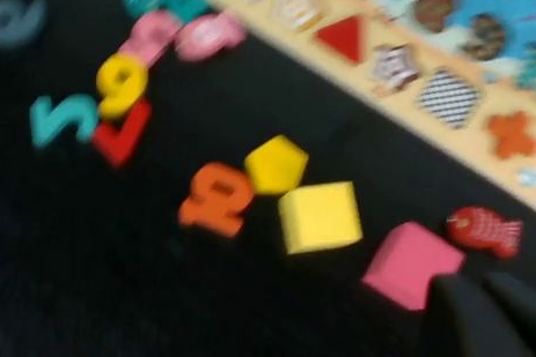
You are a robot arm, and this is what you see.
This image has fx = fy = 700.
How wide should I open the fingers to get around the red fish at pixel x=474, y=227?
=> ~0.027m
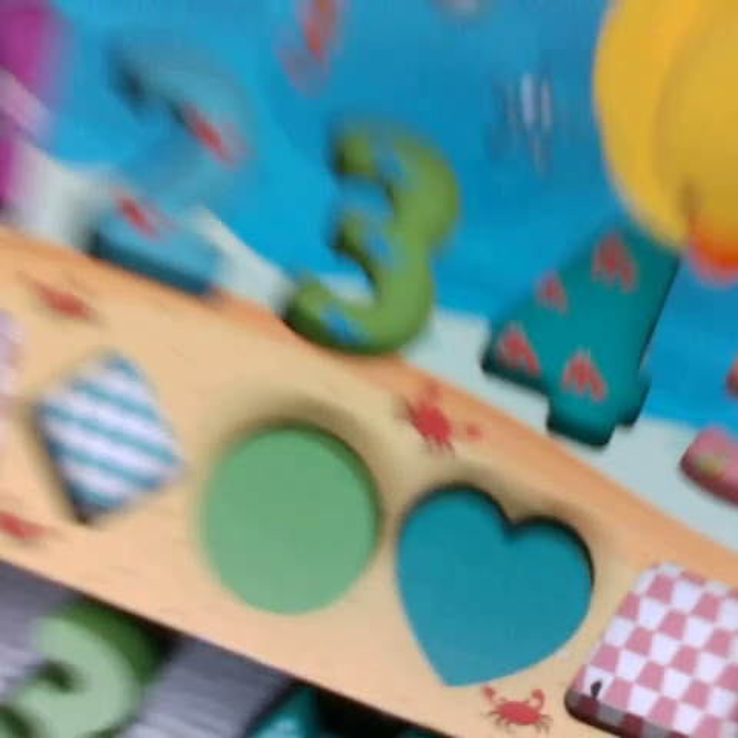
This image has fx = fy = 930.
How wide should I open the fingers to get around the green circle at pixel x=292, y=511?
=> ~0.032m
